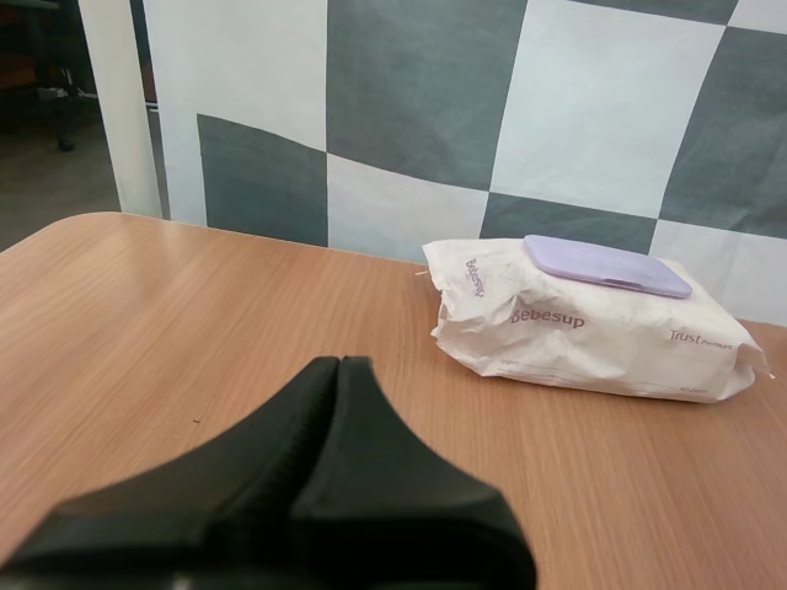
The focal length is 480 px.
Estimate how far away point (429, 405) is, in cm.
31.4
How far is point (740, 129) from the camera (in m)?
0.39
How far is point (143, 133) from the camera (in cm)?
47.3
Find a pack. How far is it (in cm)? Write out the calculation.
Position in the image: (589, 326)
Endpoints: (441, 295), (754, 340)
Apparent size = √((754 − 441)² + (340 − 295)²) = 316 px
Physical size ≈ 20.0 cm
Distance from the camera = focal length × physical size ÷ apparent size = 480 × 20.0 ÷ 316 = 30.4 cm
